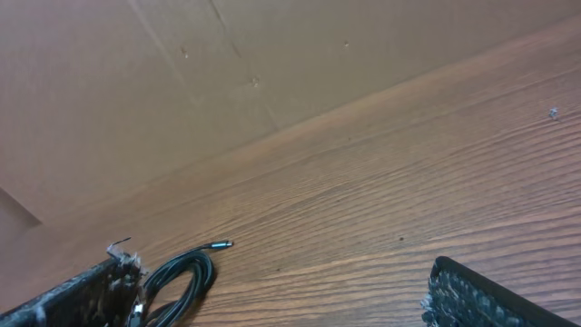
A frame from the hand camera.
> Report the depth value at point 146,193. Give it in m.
0.705 meters
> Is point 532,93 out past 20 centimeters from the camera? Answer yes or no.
yes
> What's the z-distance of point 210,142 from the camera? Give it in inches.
26.9 inches
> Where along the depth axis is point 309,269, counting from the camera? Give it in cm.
30.5 centimeters
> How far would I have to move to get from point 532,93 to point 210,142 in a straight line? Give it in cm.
58.2 centimeters
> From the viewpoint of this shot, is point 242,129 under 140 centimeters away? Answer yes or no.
yes
